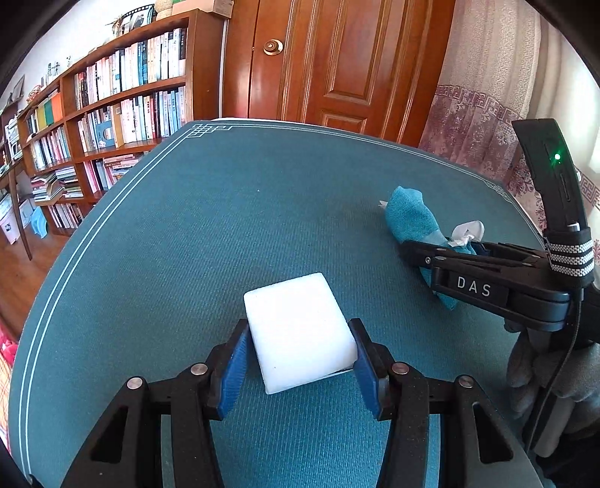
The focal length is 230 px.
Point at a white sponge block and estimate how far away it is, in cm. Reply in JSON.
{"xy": [303, 339], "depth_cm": 9.9}
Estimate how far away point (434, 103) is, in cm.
60.5
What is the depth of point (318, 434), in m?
0.100
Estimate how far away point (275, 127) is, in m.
0.367
